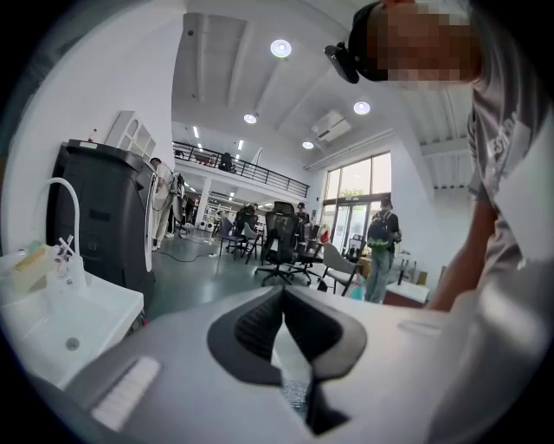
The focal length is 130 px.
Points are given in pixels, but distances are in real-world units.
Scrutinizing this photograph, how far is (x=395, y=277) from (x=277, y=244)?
303.9 cm

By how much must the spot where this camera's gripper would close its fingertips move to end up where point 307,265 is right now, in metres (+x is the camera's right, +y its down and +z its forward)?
(0.530, 0.845, 2.382)

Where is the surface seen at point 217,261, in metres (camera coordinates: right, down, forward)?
(-1.151, 0.741, 2.179)

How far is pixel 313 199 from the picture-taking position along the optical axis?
23.029 feet

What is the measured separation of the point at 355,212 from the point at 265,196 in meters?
4.44

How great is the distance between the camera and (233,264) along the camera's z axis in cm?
224.9

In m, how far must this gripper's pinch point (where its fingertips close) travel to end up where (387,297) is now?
1.56

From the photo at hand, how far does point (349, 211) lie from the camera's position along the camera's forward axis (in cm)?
526.5

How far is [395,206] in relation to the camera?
3.26 m

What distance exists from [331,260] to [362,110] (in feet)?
15.39

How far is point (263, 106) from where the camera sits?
15.304 feet

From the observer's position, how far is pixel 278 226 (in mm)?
1780

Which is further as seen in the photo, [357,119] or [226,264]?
[357,119]

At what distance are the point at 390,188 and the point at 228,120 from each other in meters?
7.53

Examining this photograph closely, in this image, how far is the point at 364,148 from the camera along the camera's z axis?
446.5 cm

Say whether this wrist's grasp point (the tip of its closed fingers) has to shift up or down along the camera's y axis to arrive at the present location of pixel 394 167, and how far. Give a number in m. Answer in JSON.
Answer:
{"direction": "up", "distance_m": 1.834}

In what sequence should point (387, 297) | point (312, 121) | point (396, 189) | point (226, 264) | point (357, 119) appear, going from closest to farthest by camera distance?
point (387, 297), point (226, 264), point (396, 189), point (357, 119), point (312, 121)

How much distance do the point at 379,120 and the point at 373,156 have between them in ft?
4.87

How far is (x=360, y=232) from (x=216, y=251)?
4918 mm

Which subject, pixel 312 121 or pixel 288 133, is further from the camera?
pixel 288 133

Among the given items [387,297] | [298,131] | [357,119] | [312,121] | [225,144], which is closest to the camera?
[387,297]

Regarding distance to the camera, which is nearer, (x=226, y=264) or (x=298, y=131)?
(x=226, y=264)

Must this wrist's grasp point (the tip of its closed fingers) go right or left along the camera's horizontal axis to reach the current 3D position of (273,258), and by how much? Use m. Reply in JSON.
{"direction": "left", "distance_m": 0.102}

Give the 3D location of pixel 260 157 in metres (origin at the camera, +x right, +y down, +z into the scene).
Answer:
(-1.046, -3.353, 6.422)

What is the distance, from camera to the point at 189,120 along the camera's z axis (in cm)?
447.6

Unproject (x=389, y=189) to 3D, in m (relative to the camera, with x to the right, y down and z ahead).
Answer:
(3.796, -1.093, 3.682)

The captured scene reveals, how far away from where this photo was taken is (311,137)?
5.89m
